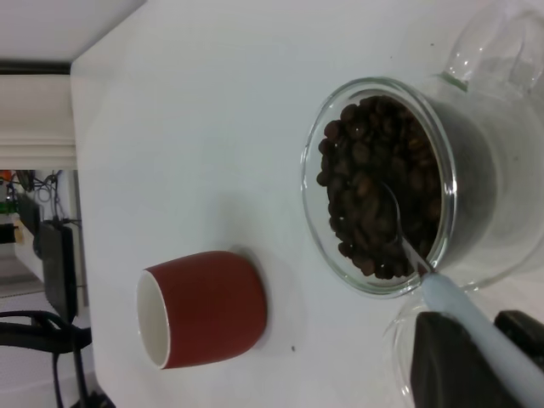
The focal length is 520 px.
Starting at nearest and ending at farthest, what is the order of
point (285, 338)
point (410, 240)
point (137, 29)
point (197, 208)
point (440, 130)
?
1. point (440, 130)
2. point (410, 240)
3. point (285, 338)
4. point (197, 208)
5. point (137, 29)

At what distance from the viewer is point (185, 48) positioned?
0.505 m

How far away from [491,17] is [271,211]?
0.708 feet

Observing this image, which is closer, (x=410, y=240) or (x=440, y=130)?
(x=440, y=130)

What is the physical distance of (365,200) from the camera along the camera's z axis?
21.3 cm

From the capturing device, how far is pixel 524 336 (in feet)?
0.365

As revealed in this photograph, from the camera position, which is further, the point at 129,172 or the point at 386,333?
the point at 129,172

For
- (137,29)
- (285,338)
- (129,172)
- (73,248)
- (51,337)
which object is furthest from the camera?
(51,337)

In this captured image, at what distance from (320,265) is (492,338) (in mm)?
247

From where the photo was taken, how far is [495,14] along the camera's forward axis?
0.233m

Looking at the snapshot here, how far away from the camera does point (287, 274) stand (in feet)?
1.301

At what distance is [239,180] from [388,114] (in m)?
0.256

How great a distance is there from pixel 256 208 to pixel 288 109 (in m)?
0.092

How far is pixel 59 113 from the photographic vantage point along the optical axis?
904mm

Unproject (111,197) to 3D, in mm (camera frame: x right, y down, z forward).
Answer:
(-228, -16, 762)

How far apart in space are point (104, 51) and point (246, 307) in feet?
1.561

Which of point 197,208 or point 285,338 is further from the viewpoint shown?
point 197,208

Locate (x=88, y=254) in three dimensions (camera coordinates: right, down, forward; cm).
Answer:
(-31.4, 8.1, 91.6)

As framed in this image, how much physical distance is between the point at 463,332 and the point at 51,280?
153.0cm

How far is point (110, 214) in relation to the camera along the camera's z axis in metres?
0.775

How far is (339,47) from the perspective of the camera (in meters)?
0.322

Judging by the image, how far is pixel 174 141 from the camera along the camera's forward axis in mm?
549

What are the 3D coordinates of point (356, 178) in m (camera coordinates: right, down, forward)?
(0.037, -0.013, 0.215)
